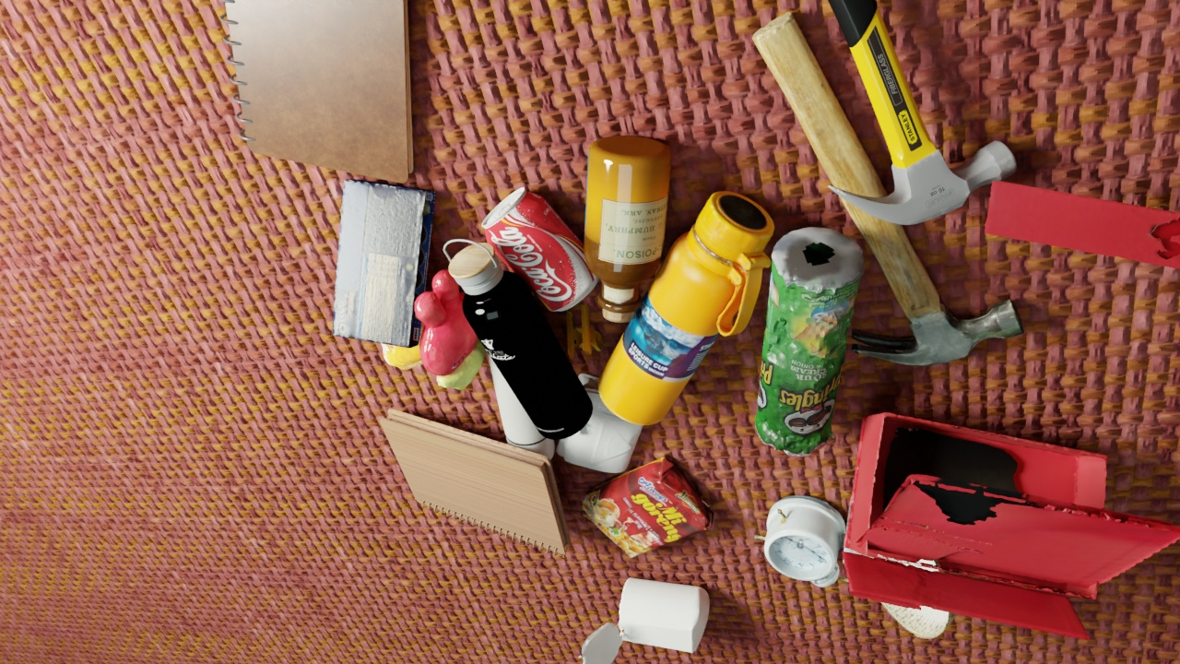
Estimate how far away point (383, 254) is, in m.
0.79
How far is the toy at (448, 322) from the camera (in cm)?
82.5
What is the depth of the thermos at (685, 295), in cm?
75.7
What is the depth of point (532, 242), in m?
0.73
